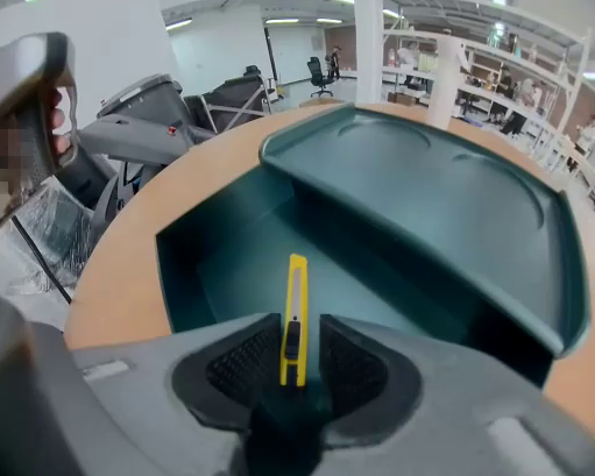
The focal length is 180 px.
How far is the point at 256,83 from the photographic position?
3.214 ft

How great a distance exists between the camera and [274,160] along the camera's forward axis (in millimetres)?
130

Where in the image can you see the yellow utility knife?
(295, 303)

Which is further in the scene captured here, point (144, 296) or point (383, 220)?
point (144, 296)

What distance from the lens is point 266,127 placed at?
38.5cm

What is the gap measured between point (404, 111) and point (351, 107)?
1.189 ft

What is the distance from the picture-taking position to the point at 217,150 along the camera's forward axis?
0.343 meters

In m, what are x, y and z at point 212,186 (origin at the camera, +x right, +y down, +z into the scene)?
(-0.138, -0.081, 0.261)

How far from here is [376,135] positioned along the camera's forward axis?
0.138 metres

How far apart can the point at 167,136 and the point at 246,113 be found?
2.761ft

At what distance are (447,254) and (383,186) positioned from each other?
0.055 metres

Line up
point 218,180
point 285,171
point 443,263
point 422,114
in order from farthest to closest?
point 422,114, point 218,180, point 285,171, point 443,263

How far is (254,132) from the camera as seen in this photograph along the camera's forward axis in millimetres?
375

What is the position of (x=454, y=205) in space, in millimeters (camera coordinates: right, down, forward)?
(96, -18, 85)

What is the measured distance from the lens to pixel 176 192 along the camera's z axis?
0.270 m

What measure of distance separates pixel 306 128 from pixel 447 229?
139mm

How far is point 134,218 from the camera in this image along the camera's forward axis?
0.812ft

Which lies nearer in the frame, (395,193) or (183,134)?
(395,193)
